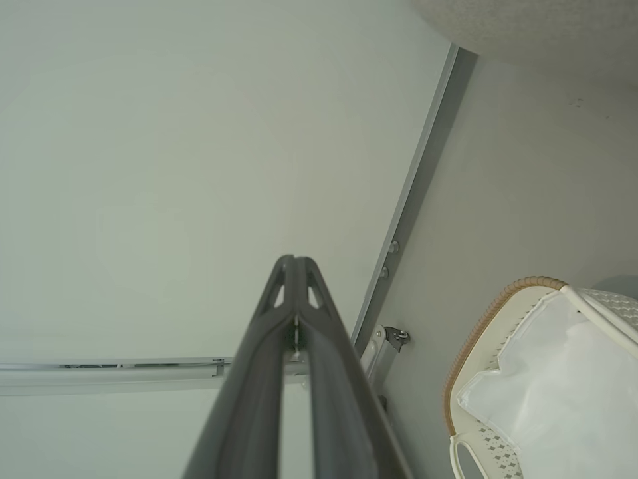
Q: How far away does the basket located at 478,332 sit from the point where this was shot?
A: 0.465 m
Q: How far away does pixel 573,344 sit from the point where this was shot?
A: 0.438 m
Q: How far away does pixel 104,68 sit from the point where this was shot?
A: 0.529 m
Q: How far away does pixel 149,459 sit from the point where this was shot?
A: 0.650 m
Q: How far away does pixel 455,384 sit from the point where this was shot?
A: 0.504 m
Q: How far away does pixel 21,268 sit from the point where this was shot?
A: 0.674 m
